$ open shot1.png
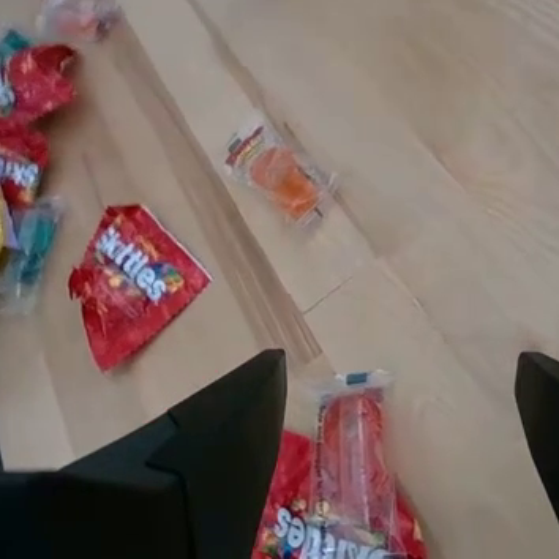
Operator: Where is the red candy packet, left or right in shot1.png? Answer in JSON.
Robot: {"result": "left"}
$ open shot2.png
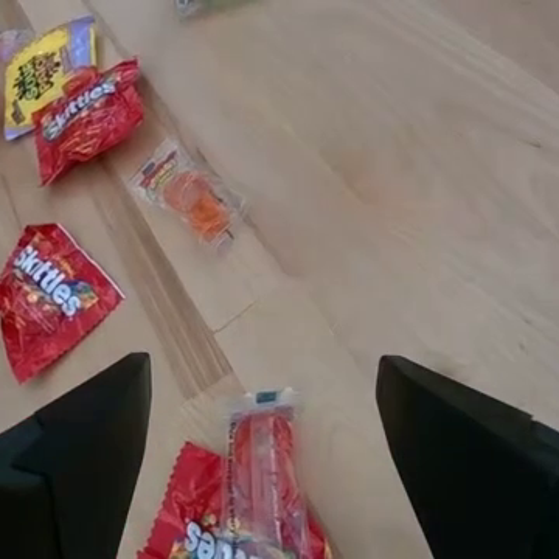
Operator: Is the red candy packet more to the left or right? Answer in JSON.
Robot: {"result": "left"}
